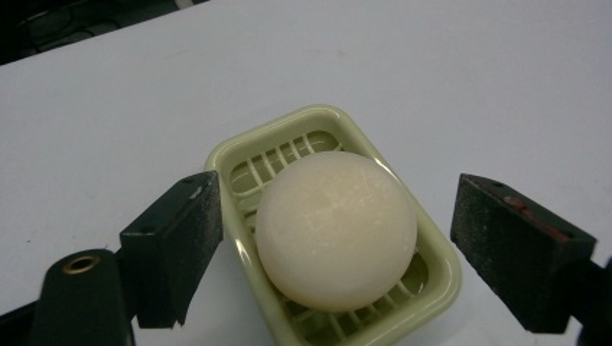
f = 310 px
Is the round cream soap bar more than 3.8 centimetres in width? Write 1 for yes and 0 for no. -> 1
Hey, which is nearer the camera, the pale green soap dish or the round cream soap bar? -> The round cream soap bar.
